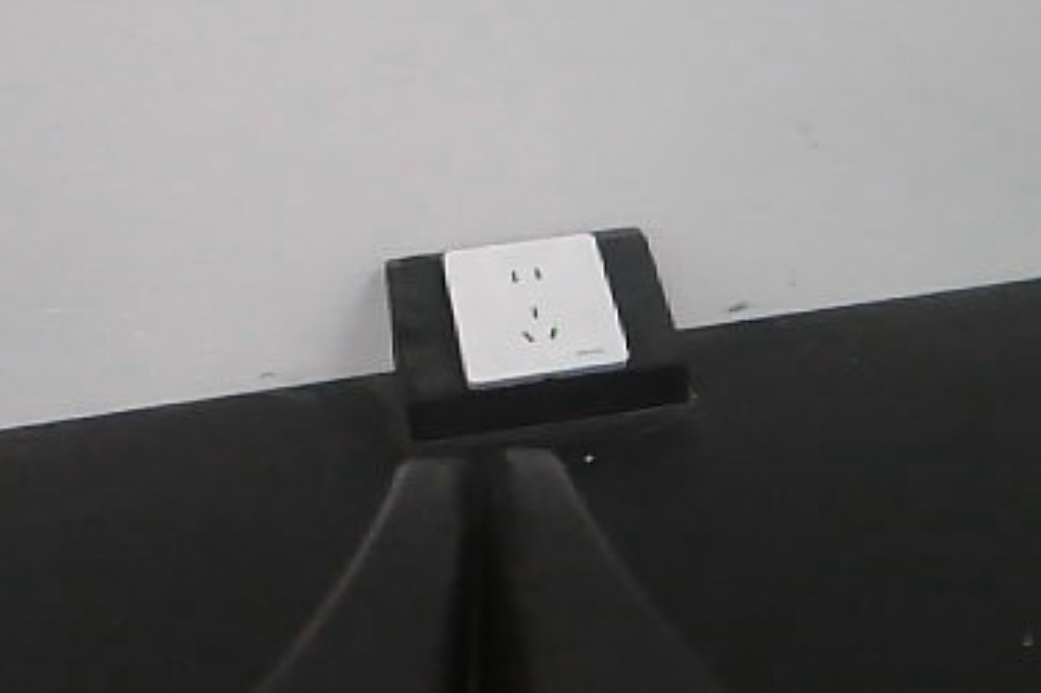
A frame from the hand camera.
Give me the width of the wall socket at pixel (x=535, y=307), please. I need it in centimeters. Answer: Somewhere near 8.7 cm.
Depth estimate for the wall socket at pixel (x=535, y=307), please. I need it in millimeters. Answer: It's about 727 mm away.
